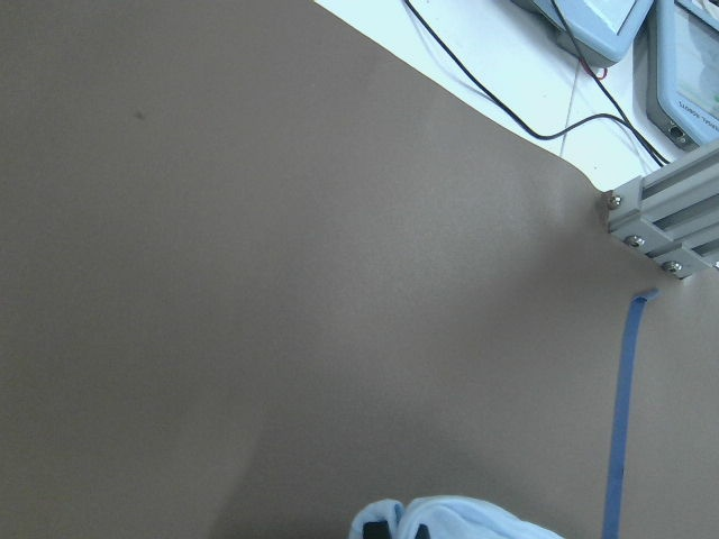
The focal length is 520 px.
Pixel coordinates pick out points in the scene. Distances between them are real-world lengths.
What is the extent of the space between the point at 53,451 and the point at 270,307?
0.291 feet

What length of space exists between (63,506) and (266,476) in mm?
65

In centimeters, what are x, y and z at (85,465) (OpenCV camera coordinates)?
(-8.9, 6.3, 17.0)

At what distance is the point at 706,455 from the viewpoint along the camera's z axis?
291 mm

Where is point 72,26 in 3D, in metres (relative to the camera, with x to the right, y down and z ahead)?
(-0.120, -0.103, 0.216)

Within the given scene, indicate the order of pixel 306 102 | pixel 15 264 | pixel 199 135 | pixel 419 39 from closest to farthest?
pixel 15 264, pixel 199 135, pixel 306 102, pixel 419 39

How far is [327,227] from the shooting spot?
237mm

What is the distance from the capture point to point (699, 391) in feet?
1.002

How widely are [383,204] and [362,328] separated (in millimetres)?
64

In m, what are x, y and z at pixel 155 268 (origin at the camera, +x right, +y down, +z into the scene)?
(-0.078, -0.001, 0.199)

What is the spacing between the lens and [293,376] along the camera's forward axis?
0.208m

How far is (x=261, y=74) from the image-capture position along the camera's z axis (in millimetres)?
249

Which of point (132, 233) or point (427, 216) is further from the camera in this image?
point (427, 216)

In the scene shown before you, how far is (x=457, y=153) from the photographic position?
0.286 m

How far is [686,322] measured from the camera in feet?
1.051

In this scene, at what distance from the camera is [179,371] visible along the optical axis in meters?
0.191

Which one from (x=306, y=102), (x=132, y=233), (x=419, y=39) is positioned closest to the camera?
(x=132, y=233)

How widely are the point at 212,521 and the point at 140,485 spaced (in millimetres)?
27

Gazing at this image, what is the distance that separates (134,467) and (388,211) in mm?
152

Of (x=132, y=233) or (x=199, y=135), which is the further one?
(x=199, y=135)

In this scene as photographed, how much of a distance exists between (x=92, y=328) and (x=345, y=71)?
0.574 feet

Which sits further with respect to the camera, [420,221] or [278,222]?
[420,221]

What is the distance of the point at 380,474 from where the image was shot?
0.687 ft
